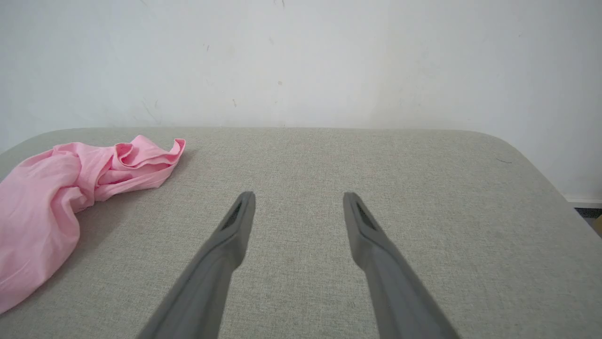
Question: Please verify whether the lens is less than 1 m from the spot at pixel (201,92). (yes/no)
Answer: Yes.

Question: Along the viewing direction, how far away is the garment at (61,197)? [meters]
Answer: About 0.244 m.

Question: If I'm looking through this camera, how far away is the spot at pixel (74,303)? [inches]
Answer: About 8.1 in.

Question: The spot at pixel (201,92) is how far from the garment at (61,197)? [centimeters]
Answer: About 40.5 cm.

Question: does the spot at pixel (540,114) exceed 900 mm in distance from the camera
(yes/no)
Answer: No.

